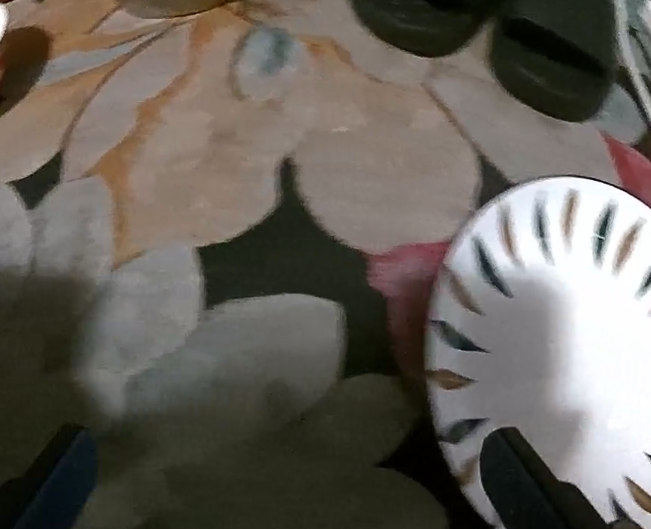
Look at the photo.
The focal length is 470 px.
1. Tell me the distance from the viewpoint to the spot at (49,43).
A) 20.0 centimetres
B) 29.4 centimetres
B
2. Straight-line distance, the spot at (31,157) to the spot at (124,135)?
A) 11.3 centimetres
B) 6.9 centimetres
C) 2.6 centimetres
D) 4.3 centimetres
B
3. Can you tell how far the spot at (124,135) is from the camera?
A) 78.1 centimetres
B) 26.4 centimetres
C) 45.4 centimetres
B
4. How far from the camera would you say the spot at (527,168) is?
A) 40.0 centimetres
B) 26.7 centimetres
B
5. Quick one: depth of the spot at (163,175)?
A) 25.5 centimetres
B) 11.8 centimetres
A
6. Along the viewing direction, how far away is the spot at (129,287)?
A) 23.2 centimetres
B) 38.9 centimetres
C) 13.9 centimetres
D) 65.1 centimetres
A
7. Does the spot at (31,157) fall at a range of less than 63 centimetres from the camera?
A) No
B) Yes
B
